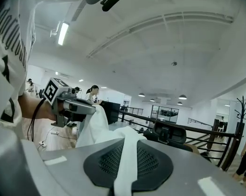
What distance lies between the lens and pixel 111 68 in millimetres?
4716

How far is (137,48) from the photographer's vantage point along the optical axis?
105.21 inches

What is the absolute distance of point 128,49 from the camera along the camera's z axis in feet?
9.36

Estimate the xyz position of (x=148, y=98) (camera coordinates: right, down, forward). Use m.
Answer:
(2.609, 0.000, 7.001)

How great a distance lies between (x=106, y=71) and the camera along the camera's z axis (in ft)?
16.61

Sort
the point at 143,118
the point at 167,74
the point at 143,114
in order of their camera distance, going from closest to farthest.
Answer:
the point at 143,118, the point at 167,74, the point at 143,114

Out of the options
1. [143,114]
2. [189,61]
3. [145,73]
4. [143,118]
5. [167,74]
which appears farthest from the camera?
[143,114]

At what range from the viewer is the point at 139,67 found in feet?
13.13

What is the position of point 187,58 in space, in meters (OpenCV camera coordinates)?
(2.635, -1.772, 2.093)

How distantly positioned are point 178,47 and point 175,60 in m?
0.81

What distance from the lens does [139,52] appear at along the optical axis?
2888mm

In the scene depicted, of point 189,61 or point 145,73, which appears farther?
point 145,73

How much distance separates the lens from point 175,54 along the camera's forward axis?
223.2 cm

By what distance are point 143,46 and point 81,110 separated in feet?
10.65

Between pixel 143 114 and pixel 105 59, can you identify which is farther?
pixel 143 114

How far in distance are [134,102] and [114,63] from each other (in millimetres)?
4305

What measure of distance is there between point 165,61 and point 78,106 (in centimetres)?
389.2

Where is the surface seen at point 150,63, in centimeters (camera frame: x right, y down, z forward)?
(141.0, -185.0, 345.2)

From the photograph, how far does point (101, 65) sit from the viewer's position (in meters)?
4.41

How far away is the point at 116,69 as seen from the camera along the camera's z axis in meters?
4.78

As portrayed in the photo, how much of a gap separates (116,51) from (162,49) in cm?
201.5

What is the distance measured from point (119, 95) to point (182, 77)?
5.73 meters

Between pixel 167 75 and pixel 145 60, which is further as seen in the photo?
pixel 167 75
